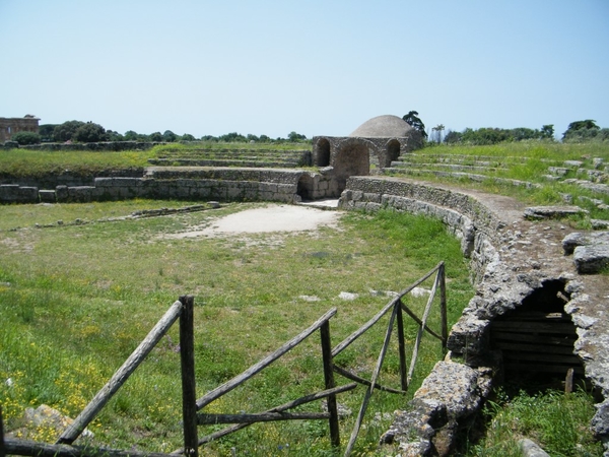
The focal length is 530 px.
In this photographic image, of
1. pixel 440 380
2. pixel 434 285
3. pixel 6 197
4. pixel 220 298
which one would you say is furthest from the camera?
pixel 6 197

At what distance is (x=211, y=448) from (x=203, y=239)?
11218mm

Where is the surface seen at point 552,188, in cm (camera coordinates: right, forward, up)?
(572, 1216, 92)

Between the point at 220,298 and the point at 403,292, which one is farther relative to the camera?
the point at 220,298

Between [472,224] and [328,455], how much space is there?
915cm

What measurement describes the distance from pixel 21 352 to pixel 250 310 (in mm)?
4129

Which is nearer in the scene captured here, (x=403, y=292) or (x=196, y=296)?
(x=403, y=292)

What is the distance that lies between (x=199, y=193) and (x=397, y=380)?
17.9 metres

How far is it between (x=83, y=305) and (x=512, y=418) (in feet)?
20.8

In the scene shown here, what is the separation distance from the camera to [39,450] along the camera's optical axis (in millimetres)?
2678

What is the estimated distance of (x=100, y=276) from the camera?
10602 millimetres

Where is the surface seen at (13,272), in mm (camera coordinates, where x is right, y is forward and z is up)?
(-5700, 10328, -865)

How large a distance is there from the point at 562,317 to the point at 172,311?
13.9 ft

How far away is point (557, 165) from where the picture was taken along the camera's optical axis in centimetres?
1521

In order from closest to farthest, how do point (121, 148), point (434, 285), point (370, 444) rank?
point (370, 444), point (434, 285), point (121, 148)

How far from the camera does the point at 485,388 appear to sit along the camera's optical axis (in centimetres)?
514

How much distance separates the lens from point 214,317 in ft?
27.3

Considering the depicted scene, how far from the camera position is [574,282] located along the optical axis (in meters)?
5.73

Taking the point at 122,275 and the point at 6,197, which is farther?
the point at 6,197

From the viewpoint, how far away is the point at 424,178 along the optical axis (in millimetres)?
19641

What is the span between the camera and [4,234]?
15414 millimetres

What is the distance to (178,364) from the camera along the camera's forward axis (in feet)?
21.2

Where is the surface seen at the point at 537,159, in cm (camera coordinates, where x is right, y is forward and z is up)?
(709, 1603, 208)
